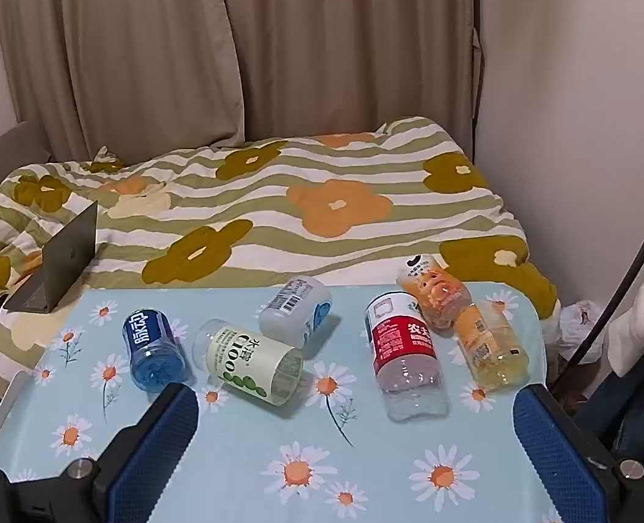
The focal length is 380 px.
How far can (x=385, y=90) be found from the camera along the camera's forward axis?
1.521 meters

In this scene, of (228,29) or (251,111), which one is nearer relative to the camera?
(228,29)

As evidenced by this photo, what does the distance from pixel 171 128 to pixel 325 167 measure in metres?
0.811

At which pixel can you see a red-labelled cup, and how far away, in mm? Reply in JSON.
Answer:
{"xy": [404, 360], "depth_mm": 337}

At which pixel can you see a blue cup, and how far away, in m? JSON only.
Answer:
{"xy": [155, 351], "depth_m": 0.370}

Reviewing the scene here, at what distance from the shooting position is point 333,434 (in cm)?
34.1

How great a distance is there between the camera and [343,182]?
1.132 metres

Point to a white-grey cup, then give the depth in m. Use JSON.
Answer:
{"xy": [299, 316], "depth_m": 0.404}

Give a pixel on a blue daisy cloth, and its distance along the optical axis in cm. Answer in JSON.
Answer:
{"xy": [352, 476], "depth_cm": 30.3}

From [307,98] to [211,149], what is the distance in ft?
1.501

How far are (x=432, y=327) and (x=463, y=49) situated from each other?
51.79 inches

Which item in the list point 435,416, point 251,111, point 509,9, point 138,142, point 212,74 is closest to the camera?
point 435,416

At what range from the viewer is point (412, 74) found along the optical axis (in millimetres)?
1475

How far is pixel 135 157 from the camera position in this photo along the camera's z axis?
166.8 cm

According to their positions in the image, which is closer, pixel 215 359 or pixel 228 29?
pixel 215 359

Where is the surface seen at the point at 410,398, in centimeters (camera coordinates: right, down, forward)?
(8.6, 13.4, 34.2)

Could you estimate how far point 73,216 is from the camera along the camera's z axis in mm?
1108

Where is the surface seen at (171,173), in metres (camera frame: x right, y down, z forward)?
(-0.590, -0.346, 1.357)

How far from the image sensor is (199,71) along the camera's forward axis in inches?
53.86

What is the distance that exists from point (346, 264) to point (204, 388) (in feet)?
1.332

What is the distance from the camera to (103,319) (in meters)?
0.503

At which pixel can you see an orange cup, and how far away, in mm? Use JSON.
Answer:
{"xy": [468, 336], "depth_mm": 366}

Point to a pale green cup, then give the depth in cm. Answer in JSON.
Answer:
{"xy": [248, 360], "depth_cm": 35.1}
